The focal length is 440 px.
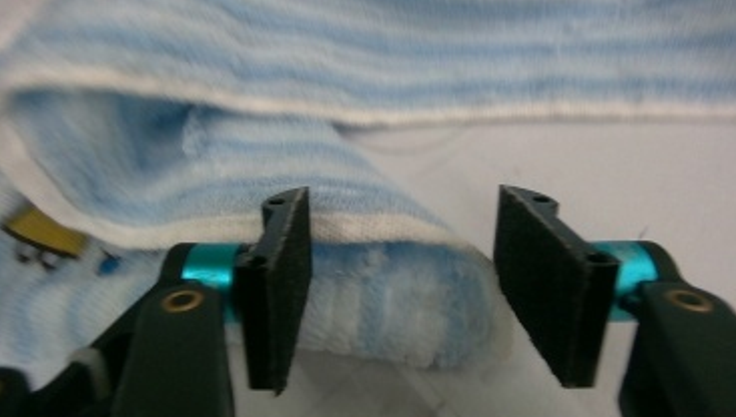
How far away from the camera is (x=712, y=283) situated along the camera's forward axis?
0.379ft

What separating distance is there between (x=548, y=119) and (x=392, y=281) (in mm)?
88

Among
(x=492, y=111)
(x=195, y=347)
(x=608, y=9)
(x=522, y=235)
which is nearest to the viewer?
(x=195, y=347)

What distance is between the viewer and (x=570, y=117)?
0.147 meters

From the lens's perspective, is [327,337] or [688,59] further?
[688,59]

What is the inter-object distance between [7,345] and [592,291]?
4.84 inches

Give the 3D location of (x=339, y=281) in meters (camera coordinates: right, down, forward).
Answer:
(-0.006, 0.016, 0.098)

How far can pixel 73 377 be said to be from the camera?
0.060 m

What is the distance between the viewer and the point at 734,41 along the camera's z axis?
0.159 metres

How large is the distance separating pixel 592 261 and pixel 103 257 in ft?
0.362

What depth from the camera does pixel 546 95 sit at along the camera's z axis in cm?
15.3

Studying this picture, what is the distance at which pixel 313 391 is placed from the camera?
4.27 inches

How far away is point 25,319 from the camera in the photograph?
100 millimetres

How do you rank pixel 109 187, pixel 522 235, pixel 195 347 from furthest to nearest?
1. pixel 109 187
2. pixel 522 235
3. pixel 195 347

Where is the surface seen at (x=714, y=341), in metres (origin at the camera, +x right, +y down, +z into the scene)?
(0.046, 0.018, 0.058)

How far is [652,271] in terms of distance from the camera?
7.3 centimetres

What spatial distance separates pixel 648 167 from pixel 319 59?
117 mm

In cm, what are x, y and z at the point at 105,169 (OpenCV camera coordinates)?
(-7.2, -1.1, 11.7)

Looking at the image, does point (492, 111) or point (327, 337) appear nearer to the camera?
point (327, 337)

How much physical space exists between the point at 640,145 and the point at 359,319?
0.107 m

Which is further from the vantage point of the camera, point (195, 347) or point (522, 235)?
point (522, 235)

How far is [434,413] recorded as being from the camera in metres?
0.104
